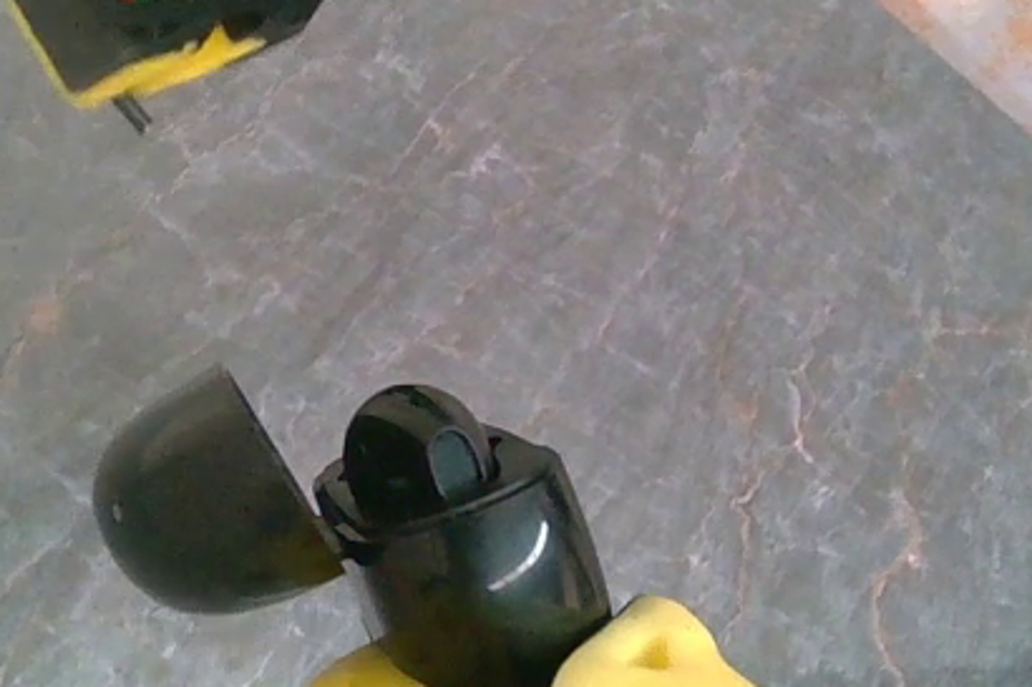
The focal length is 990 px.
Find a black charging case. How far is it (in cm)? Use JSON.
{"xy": [476, 567], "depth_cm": 8.0}
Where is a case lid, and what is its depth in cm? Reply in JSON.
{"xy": [197, 489], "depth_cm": 8.1}
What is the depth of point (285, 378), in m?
0.37
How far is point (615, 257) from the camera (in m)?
0.46
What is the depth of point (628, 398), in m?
0.41
